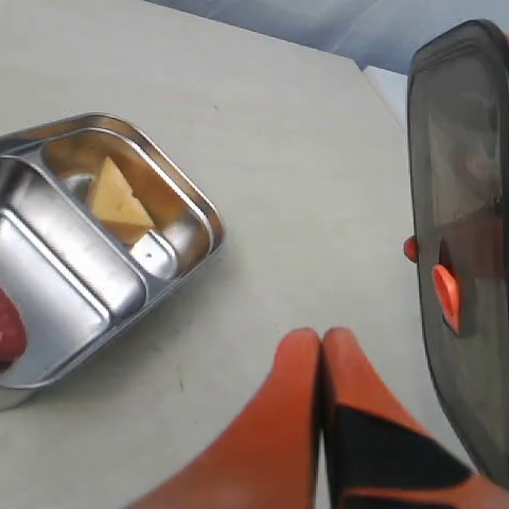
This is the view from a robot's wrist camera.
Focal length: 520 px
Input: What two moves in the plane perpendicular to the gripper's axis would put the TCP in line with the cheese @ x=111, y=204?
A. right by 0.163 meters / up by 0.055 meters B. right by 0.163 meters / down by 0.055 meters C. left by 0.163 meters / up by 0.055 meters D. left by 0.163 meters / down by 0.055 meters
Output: D
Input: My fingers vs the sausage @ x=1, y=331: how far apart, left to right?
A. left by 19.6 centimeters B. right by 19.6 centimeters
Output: A
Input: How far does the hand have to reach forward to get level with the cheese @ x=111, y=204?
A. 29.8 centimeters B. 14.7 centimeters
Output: A
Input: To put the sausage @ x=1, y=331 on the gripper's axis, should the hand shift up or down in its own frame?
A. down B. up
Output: A
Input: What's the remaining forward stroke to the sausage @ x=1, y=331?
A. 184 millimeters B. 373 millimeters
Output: A
